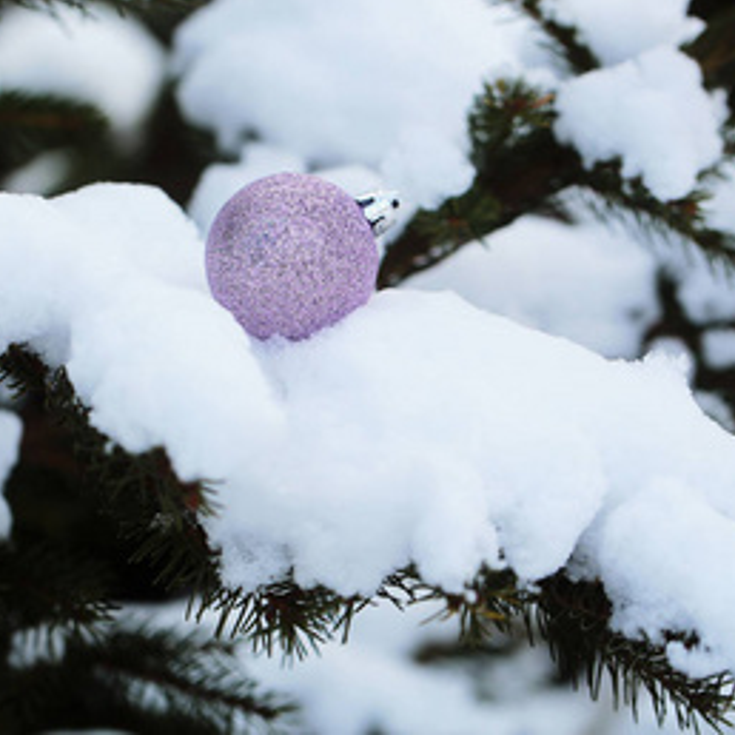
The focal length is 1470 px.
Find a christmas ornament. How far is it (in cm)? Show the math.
Pixel: (294, 254)
Opposite edges: (212, 289), (397, 206)
Size in the image = √((397 − 212)² + (289 − 206)²) = 203 px
Actual size ≈ 6.8 cm
Distance from the camera = focal length × actual size ÷ size in the image = 1470 × 6.8 ÷ 203 = 49.2 cm
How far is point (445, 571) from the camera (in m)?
0.430
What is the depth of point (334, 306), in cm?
50.0
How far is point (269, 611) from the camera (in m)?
0.465
